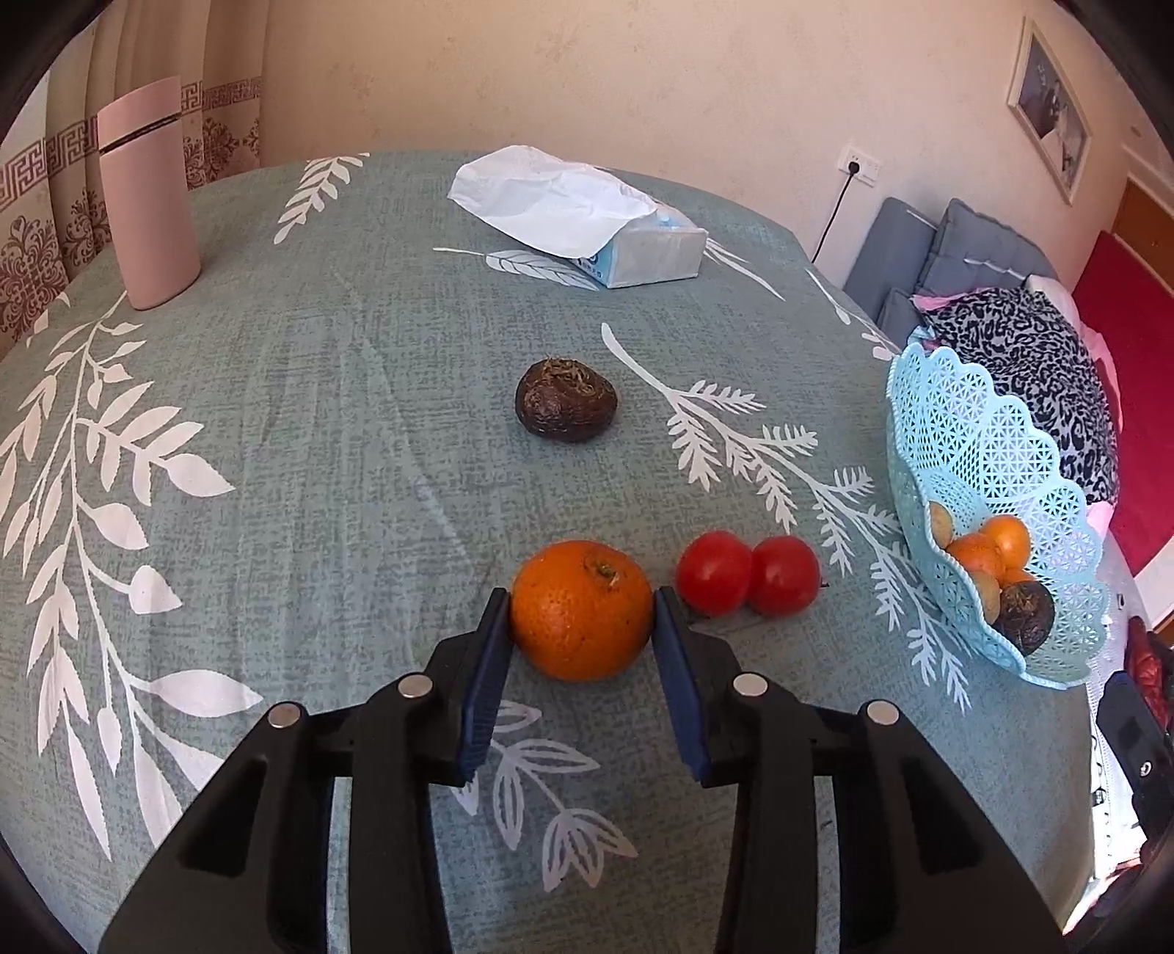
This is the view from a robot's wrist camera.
Question: The dark wrinkled fruit at (566, 401) won't move. To reach it, does the orange at (580, 610) go up or down in the image?
Answer: up

Question: The gripper's maximum opening is 60 millimeters. Is the dark wrinkled fruit at (566, 401) narrow enough to go between the fingers? Return a boolean.
Answer: true

Question: The orange at (580, 610) is where the tissue box at (588, 221) needs to go. Does it have to move closer to the camera or farther from the camera?
Answer: closer

